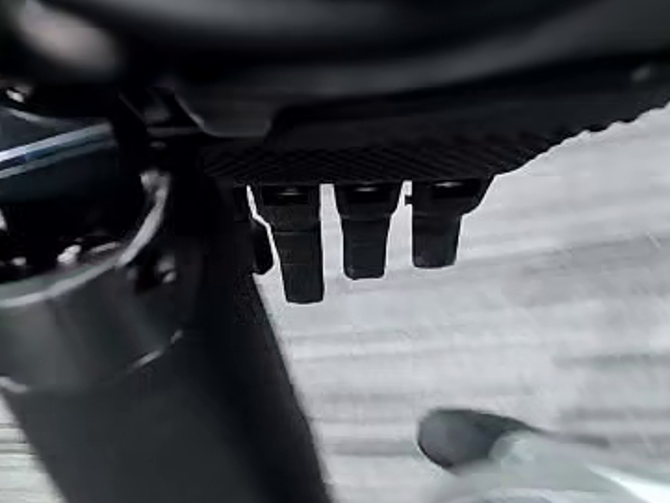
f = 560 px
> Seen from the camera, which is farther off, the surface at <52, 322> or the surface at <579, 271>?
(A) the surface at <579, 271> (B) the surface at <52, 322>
(A) the surface at <579, 271>
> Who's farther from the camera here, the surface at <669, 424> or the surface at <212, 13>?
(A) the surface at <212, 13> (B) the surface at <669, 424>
(B) the surface at <669, 424>
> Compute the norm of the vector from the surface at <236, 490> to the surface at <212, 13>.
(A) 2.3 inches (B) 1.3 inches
(A) 2.3 inches
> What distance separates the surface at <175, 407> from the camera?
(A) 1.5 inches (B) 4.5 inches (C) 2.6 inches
(C) 2.6 inches
